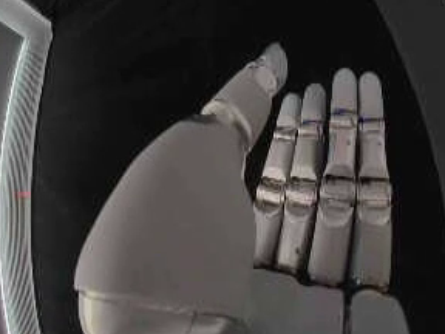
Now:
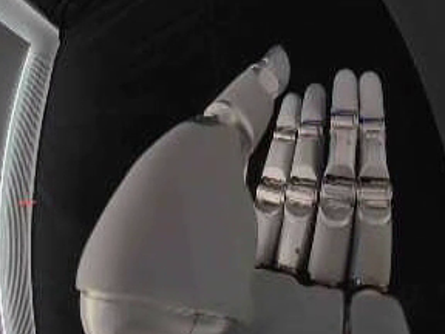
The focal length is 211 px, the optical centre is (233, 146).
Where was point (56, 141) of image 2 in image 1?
[52, 131]
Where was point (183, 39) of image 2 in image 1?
[175, 23]
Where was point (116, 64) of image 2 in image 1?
[111, 50]
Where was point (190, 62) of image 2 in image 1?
[183, 44]
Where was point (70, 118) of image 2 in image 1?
[66, 107]
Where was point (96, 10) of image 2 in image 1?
[89, 0]
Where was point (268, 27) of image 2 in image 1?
[256, 8]
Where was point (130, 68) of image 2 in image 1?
[125, 54]
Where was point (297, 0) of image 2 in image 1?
out of view
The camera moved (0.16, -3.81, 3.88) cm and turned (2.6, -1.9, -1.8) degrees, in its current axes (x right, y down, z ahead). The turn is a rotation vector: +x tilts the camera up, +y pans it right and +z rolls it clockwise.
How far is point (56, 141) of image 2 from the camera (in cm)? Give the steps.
Match in image 1: (52, 131)
Lens distortion: too large to triangulate
Depth ≈ 101.0 cm
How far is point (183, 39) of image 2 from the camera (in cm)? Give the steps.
Match in image 1: (175, 23)
Lens distortion: too large to triangulate
Depth ≈ 81.5 cm
